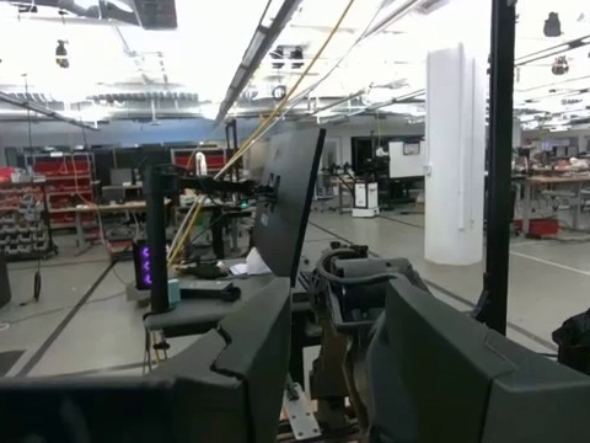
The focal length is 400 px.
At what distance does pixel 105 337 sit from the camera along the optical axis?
3.150 meters

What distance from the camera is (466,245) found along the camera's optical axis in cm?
424.0

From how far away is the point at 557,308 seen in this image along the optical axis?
10.525 ft

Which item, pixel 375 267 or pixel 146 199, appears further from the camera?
pixel 146 199

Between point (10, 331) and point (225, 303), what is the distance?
317.9 cm

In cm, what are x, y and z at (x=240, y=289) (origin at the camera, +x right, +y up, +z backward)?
(-16.4, -20.5, -119.7)

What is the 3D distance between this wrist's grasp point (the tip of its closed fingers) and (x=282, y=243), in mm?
1027

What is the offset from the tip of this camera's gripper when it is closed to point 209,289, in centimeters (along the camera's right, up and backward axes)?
(-26.1, -17.9, -105.7)

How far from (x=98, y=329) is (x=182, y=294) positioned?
101.85 inches

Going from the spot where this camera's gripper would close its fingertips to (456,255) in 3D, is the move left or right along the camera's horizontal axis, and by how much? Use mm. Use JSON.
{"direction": "right", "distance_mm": 1708}

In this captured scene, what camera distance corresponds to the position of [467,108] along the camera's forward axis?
12.865ft

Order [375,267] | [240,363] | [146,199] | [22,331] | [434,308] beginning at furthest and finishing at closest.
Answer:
1. [22,331]
2. [146,199]
3. [375,267]
4. [434,308]
5. [240,363]

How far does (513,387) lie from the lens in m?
0.054

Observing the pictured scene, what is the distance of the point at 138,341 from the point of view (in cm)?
308.1

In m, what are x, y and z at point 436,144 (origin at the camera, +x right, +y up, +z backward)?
(1.468, 0.794, -4.084)

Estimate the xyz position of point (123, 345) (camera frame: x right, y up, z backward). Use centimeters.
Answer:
(-129.7, -93.6, -301.7)

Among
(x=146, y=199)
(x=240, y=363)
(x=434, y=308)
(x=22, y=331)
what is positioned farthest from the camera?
(x=22, y=331)

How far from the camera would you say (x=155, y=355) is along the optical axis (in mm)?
1169

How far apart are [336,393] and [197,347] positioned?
748mm

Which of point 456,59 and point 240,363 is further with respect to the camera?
point 456,59

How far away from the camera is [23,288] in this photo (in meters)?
4.399

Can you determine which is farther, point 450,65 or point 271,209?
point 450,65

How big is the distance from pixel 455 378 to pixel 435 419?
0.53 inches

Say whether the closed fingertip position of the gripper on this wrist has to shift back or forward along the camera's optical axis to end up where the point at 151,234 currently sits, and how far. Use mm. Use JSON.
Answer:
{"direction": "forward", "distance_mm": 964}

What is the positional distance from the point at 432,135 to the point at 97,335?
11.865 feet

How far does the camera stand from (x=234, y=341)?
0.069 meters

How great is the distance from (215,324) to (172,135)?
5009 mm
